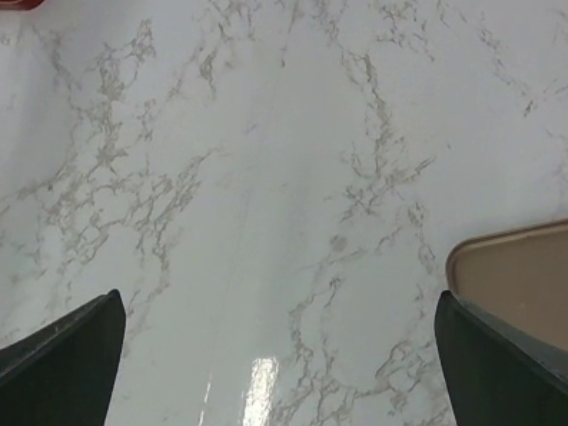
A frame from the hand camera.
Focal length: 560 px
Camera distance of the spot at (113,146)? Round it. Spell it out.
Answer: Fifty-two centimetres.
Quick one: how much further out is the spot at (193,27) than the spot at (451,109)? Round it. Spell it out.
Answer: Ten centimetres.
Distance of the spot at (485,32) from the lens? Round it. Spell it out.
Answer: Forty-five centimetres.
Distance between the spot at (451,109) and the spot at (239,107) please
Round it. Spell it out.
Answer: Eighteen centimetres.
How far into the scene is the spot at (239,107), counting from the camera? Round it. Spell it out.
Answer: Forty-nine centimetres.
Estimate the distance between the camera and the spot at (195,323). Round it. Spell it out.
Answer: Forty-four centimetres.
